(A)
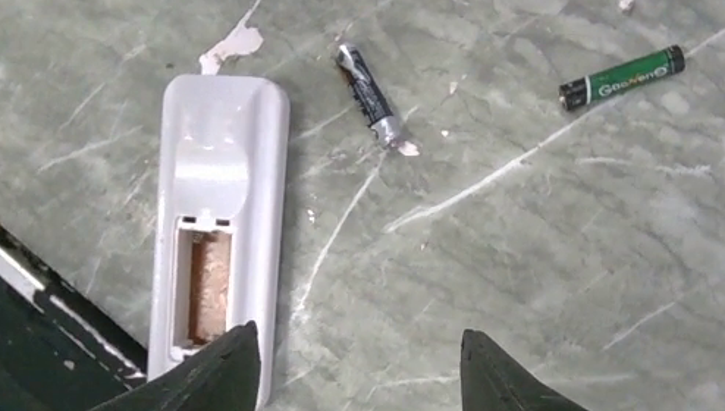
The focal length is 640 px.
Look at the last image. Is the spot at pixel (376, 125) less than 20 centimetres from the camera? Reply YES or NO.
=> NO
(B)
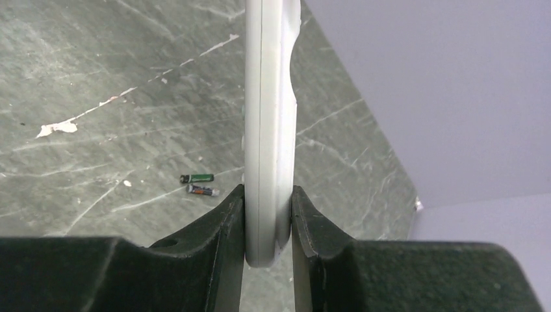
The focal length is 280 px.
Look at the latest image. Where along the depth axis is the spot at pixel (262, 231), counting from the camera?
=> around 12.0 centimetres
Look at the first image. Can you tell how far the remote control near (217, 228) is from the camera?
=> around 24.2 centimetres
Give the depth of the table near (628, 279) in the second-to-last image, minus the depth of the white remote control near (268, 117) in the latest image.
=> 12.1 centimetres
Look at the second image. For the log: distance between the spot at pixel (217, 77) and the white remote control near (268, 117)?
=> around 34.4 centimetres
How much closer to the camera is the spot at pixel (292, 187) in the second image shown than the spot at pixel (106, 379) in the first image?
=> 14.6 centimetres
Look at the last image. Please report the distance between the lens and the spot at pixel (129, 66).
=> around 34.0 centimetres
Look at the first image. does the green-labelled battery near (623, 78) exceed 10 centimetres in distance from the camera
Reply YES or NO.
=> YES
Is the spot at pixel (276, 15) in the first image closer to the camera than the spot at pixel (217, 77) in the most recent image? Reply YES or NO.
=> YES
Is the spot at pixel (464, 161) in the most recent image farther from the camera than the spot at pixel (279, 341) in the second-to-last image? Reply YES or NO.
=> YES
